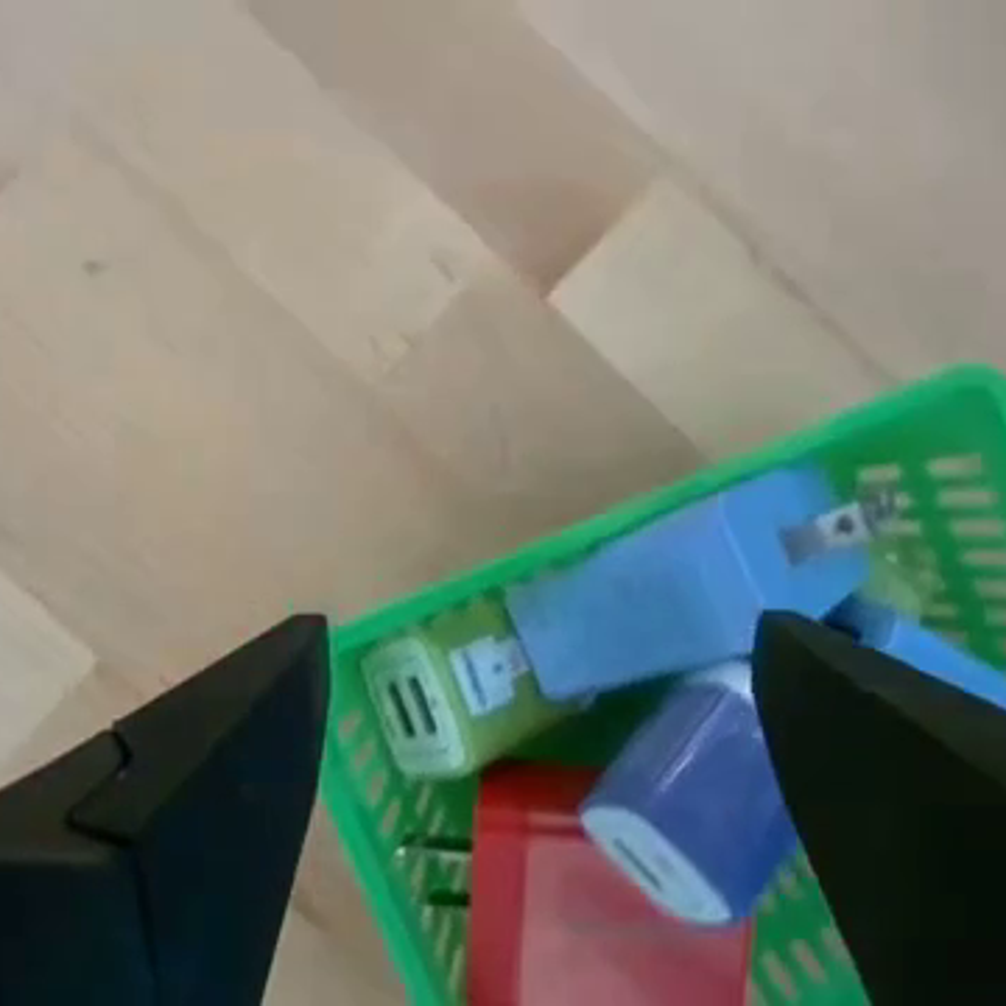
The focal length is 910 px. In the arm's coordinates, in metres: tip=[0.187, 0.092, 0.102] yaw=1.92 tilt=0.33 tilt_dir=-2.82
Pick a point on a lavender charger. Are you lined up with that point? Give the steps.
Lavender charger: at (680, 604)
Spot straight below the gripper: (521, 584)
Error right in the image ~ 0.027 m
Error up in the image ~ -0.001 m
Image right, in the arm's axes = (cos(yaw), sin(yaw)) = (cos(1.92), sin(1.92)) = (-0.342, 0.940)
Image up, in the arm's axes = (-sin(yaw), cos(yaw)) = (-0.940, -0.342)
Move = error right * image right + error up * image up = 0.027 * (-0.342, 0.940) + (-0.001) * (-0.940, -0.342) = (-0.008, 0.026) m
New position = tip + move = (0.187, 0.092) + (-0.008, 0.026) = (0.179, 0.118) m
Length of the move = sqrt((-0.008)**2 + 0.026**2) = 0.027 m
Lined up (within 0.02 m)? 0.027 >= 0.02, so no
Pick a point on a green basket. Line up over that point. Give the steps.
Green basket: at (976, 459)
Spot straight below the gripper: (521, 584)
Error right in the image ~ 0.093 m
Error up in the image ~ 0.025 m
Image right, in the arm's axes = (cos(yaw), sin(yaw)) = (cos(1.92), sin(1.92)) = (-0.342, 0.940)
Image up, in the arm's axes = (-sin(yaw), cos(yaw)) = (-0.940, -0.342)
Move = error right * image right + error up * image up = 0.093 * (-0.342, 0.940) + 0.025 * (-0.940, -0.342) = (-0.055, 0.079) m
New position = tip + move = (0.187, 0.092) + (-0.055, 0.079) = (0.132, 0.171) m
Length of the move = sqrt((-0.055)**2 + 0.079**2) = 0.096 m
Lined up already (within 0.02 m)? 0.096 >= 0.02, so no
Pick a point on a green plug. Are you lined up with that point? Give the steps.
Green plug: at (414, 711)
Spot straight below the gripper: (521, 584)
Error right in the image ~ -0.021 m
Error up in the image ~ -0.025 m
Image right, in the arm's axes = (cos(yaw), sin(yaw)) = (cos(1.92), sin(1.92)) = (-0.342, 0.940)
Image up, in the arm's axes = (-sin(yaw), cos(yaw)) = (-0.940, -0.342)
Move = error right * image right + error up * image up = -0.021 * (-0.342, 0.940) + (-0.025) * (-0.940, -0.342) = (0.031, -0.011) m
New position = tip + move = (0.187, 0.092) + (0.031, -0.011) = (0.218, 0.081) m
Length of the move = sqrt(0.031**2 + (-0.011)**2) = 0.033 m
Lined up (within 0.02 m)? 0.033 >= 0.02, so no
